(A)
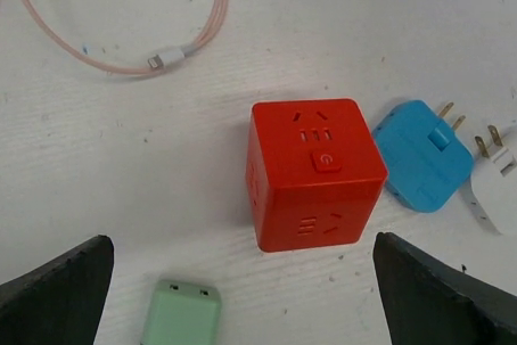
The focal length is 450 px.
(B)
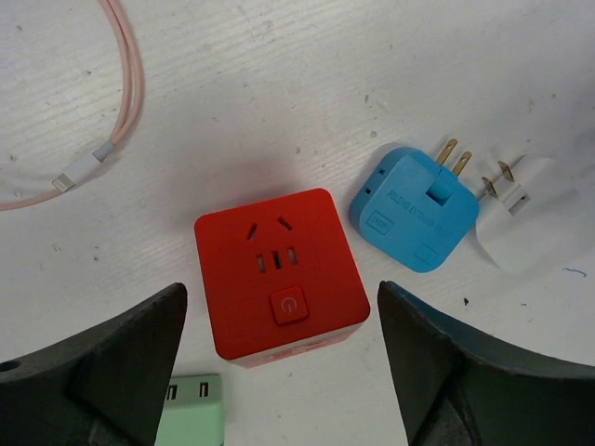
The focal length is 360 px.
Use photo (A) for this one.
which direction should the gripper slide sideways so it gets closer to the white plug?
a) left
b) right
b)
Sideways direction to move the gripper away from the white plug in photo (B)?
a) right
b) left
b)
